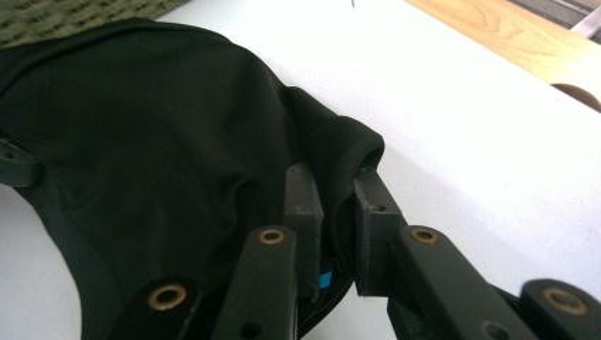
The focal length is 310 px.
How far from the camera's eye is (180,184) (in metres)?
0.130

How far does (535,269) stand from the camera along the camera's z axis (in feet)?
0.562

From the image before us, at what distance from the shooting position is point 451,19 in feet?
0.947

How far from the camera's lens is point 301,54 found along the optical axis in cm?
26.4

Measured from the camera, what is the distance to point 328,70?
0.829 feet

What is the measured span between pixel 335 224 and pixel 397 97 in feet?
0.576

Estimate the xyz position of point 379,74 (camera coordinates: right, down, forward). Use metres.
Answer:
(0.063, -0.076, 0.244)

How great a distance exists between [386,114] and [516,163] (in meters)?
0.091

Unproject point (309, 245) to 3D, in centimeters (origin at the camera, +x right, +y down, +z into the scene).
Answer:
(0.2, 1.8, 7.4)

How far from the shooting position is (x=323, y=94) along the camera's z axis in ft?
0.791

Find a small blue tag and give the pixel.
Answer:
[325,279]

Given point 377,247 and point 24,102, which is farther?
point 24,102

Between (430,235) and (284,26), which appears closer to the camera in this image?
(430,235)

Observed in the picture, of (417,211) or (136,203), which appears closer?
(136,203)

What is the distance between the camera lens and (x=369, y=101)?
0.765ft

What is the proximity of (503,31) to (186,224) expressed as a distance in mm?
314

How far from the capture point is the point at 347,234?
84 millimetres

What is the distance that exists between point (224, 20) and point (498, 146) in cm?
25.4
